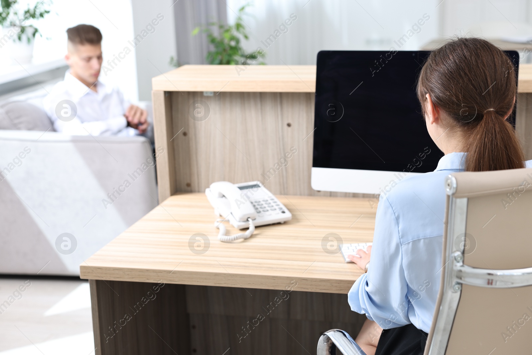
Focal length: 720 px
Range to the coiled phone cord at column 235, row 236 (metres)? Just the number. 2.07
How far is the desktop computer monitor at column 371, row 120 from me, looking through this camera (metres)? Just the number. 2.15
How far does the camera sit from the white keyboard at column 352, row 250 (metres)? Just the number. 1.98
